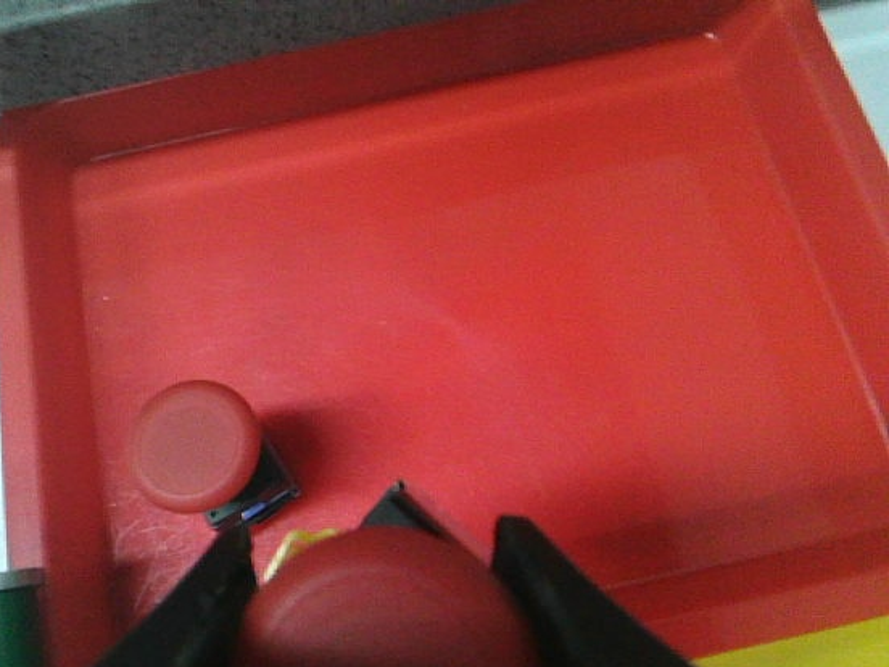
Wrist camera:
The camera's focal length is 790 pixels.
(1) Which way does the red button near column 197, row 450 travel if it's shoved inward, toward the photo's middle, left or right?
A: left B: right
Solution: B
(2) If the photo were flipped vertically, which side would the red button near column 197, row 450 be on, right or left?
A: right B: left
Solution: B
